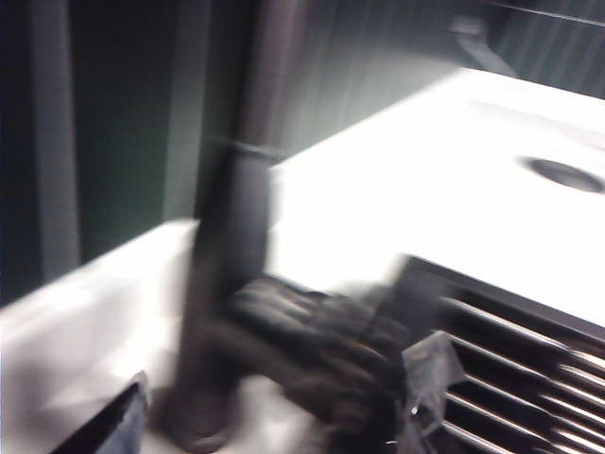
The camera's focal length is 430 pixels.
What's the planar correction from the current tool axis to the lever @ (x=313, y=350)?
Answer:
right: 1.0 cm, then down: 2.8 cm
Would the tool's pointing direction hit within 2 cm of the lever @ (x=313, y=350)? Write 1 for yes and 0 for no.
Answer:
0
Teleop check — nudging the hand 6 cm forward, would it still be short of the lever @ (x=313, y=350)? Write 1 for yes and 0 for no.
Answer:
0
